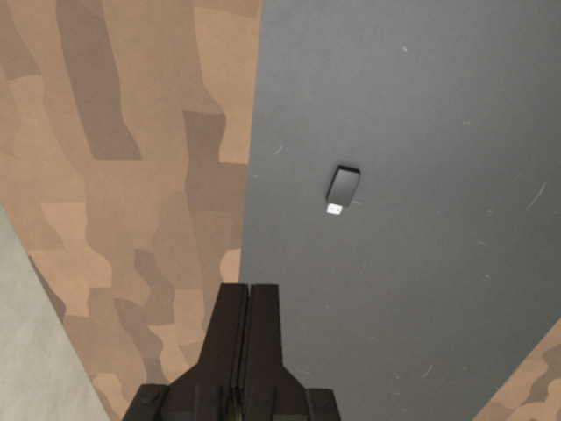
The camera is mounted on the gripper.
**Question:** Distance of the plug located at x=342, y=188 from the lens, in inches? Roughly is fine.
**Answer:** Roughly 8 inches

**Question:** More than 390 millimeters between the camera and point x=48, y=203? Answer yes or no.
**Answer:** No

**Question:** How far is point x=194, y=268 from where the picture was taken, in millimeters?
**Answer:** Roughly 255 millimeters

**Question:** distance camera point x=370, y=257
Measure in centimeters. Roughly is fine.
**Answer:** Roughly 25 centimeters

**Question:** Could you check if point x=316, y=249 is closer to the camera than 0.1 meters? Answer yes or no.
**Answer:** No

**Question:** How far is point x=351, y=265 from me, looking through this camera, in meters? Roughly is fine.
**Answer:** Roughly 0.25 meters

